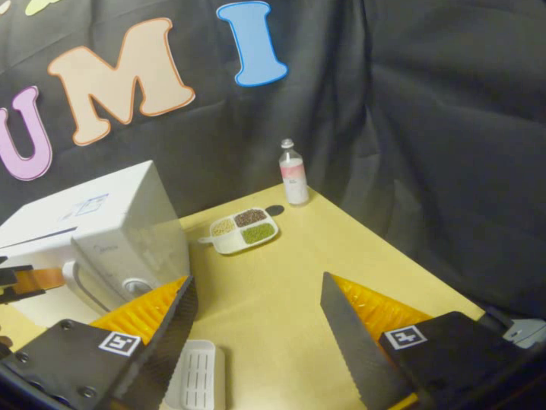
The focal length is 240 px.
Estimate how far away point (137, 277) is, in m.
0.265
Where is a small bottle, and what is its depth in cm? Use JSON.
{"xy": [293, 163], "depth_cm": 57.0}
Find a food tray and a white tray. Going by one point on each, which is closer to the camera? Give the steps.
Food tray: pixel (242, 230), depth ≈ 56.1 cm
White tray: pixel (204, 357), depth ≈ 25.1 cm
Comparison: 25.1 < 56.1
Answer: white tray
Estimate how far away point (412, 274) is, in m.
0.307
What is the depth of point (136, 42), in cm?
48.5
